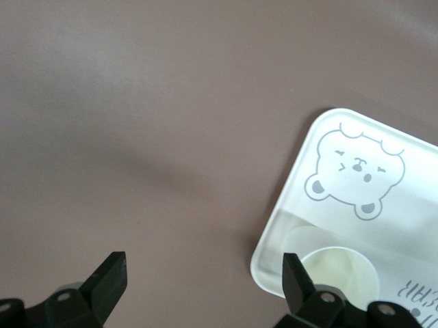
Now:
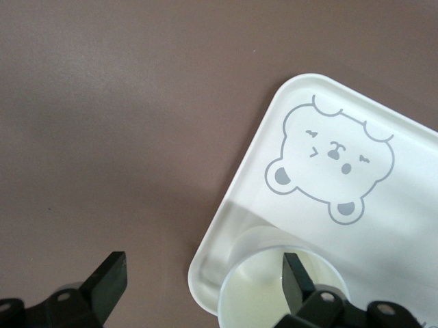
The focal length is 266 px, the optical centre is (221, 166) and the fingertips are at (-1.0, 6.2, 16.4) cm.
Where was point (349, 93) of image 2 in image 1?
[368, 121]
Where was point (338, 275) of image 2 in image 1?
[369, 263]
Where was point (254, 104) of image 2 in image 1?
[294, 132]
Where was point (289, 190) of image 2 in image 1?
[324, 197]
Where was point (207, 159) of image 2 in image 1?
[259, 178]
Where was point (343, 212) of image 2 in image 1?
[365, 211]
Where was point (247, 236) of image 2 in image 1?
[293, 234]
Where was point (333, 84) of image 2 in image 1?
[356, 115]
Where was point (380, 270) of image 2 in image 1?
[394, 253]
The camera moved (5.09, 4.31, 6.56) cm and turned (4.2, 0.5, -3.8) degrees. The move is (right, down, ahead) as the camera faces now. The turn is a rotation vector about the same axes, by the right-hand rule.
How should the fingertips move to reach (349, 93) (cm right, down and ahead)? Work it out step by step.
In image 1: (368, 121)
Lens distortion: small
Without the rotation = (368, 121) rotated by (-4.2, -0.5, 3.8) degrees = (366, 151)
Parallax in y = 151 - 93 = 58 px
Pixels from centre = 151 - 166 = -15 px
Depth = (focal length * move down - pixels from centre * move ahead) / parallax = (266 * 4.31 - (-15) * 6.56) / 58 = (1146.46 - (-98.4)) / 58 = 1244.86 / 58 = 21.5 cm
Right of the camera = (x - centre x) * depth / focal length = (349 - 221) * 21.5 / 266 = 10.3 cm
Down from the camera = (y - centre y) * depth / focal length = (93 - 166) * 21.5 / 266 = -5.9 cm
Offset = (right, down, depth) - fingertips = (10.3, -5.9, 21.5) - (-1.0, 6.2, 16.4) = (11.3, -12.1, 5.1) cm
Would the fingertips close on that exact spot? no
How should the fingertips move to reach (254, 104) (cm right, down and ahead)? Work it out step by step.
In image 1: (294, 132)
Lens distortion: small
Without the rotation = (294, 132) rotated by (-4.2, -0.5, 3.8) degrees = (293, 156)
Parallax in y = 156 - 104 = 52 px
Pixels from centre = 156 - 166 = -10 px
Depth = (focal length * move down - pixels from centre * move ahead) / parallax = (266 * 4.31 - (-10) * 6.56) / 52 = (1146.46 - (-65.6)) / 52 = 1212.06 / 52 = 23.3 cm
Right of the camera = (x - centre x) * depth / focal length = (254 - 221) * 23.3 / 266 = 2.9 cm
Down from the camera = (y - centre y) * depth / focal length = (104 - 166) * 23.3 / 266 = -5.4 cm
Offset = (right, down, depth) - fingertips = (2.9, -5.4, 23.3) - (-1.0, 6.2, 16.4) = (3.9, -11.6, 6.9) cm
Would the fingertips close on that exact spot? no
